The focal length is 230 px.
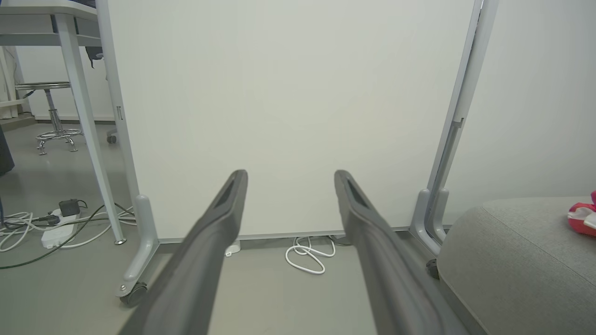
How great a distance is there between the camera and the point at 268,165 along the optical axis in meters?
0.71

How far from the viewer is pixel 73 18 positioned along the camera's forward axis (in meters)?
0.63

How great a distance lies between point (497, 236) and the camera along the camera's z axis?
47.4 cm

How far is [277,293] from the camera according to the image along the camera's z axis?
0.67m

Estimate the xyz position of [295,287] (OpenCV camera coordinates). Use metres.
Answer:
(-0.008, 0.391, 0.696)

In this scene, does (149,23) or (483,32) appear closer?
(149,23)

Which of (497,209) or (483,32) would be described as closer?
(497,209)

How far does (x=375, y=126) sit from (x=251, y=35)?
44.1 centimetres

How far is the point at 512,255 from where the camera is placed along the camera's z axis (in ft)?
1.42

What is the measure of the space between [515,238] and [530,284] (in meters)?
0.09

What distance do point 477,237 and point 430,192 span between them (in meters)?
0.34

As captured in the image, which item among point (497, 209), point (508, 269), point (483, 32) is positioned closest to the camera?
point (508, 269)

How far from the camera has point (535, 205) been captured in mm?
508

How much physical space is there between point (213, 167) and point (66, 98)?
3045 mm

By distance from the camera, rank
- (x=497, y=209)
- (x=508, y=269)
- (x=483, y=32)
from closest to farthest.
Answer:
(x=508, y=269)
(x=497, y=209)
(x=483, y=32)

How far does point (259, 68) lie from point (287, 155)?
0.26 metres

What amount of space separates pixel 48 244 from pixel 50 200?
18.53 inches

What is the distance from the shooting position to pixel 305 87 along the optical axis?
0.64 m

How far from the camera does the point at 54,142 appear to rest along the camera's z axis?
1.92 metres

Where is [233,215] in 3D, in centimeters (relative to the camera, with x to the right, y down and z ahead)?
(-2.4, 2.0, 8.3)

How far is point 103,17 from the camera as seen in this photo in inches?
20.22

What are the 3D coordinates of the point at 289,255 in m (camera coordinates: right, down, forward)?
(-0.031, 0.340, 0.814)
